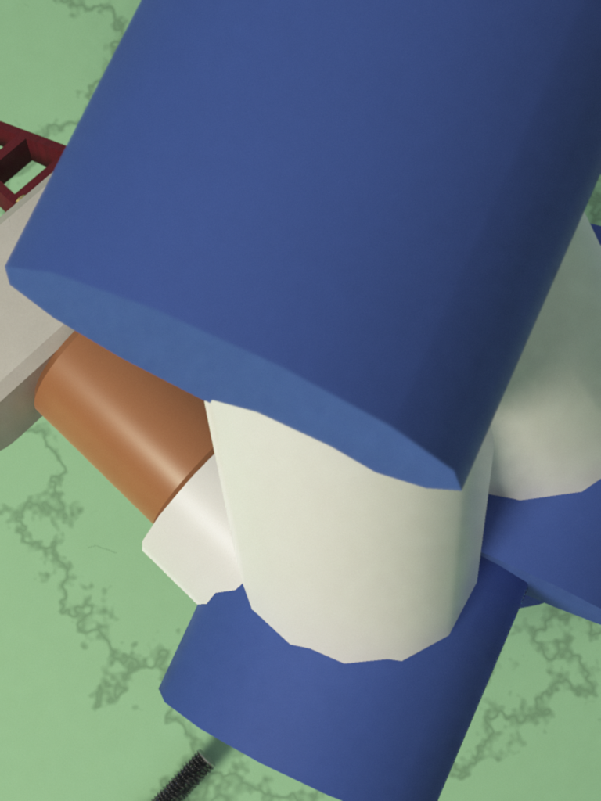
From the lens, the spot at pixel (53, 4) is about 614 mm away.
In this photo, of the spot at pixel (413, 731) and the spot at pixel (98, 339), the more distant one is the spot at pixel (413, 731).
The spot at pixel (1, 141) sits 450 mm from the camera.
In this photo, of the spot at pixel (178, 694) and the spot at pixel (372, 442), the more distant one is the spot at pixel (178, 694).
